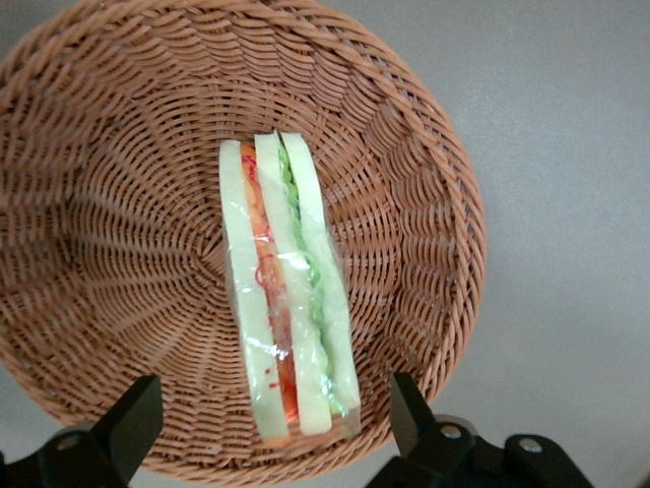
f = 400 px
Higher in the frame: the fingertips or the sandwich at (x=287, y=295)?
the sandwich at (x=287, y=295)
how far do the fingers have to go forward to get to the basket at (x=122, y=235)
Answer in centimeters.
9.5
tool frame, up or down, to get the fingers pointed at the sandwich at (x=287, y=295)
up
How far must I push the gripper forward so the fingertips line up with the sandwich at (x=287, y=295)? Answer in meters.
0.013
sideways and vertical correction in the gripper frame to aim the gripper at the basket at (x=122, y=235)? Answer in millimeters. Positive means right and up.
-118, 46
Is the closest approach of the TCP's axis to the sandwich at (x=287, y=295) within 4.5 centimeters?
yep
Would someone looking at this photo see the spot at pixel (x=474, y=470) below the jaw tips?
yep
